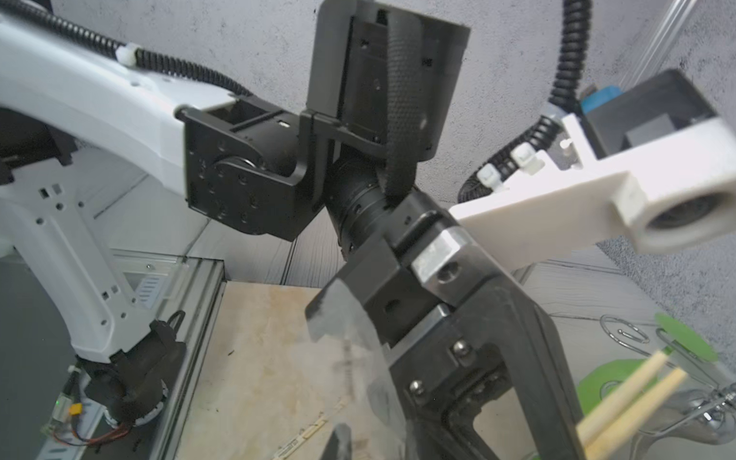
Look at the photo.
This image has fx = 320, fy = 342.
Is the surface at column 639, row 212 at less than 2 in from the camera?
no
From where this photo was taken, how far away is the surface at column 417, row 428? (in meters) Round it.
It's roughly 0.09 m from the lens.
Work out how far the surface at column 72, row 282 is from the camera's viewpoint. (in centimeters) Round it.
The surface at column 72, row 282 sits about 32 cm away.
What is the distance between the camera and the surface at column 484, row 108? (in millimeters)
Close to 585 mm.
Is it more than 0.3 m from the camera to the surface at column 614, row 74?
yes
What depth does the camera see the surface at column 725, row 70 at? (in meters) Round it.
I'd estimate 0.48 m.
